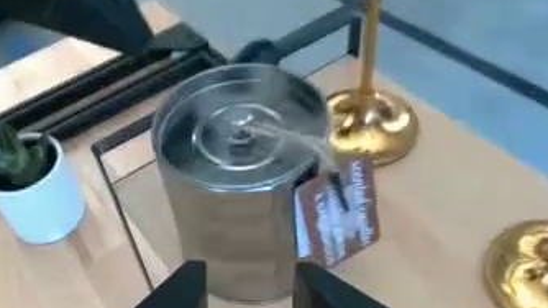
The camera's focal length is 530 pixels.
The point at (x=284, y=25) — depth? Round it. 222cm
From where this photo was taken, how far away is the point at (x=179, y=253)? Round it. 28cm
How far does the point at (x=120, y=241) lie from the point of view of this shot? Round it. 47cm
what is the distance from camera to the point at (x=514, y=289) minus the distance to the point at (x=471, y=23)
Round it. -190cm
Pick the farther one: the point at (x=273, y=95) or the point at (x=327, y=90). the point at (x=327, y=90)
